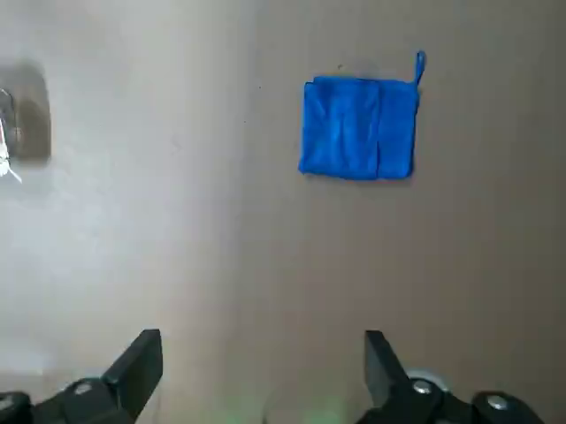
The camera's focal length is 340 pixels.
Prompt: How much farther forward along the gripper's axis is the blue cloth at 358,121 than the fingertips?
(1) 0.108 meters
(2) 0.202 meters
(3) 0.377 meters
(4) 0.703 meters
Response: 3

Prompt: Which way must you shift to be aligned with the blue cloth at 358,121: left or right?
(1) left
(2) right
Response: 2

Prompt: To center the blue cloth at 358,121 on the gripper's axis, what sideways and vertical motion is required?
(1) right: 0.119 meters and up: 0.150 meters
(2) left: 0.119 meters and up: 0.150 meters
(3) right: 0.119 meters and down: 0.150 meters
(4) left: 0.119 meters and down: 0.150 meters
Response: 1

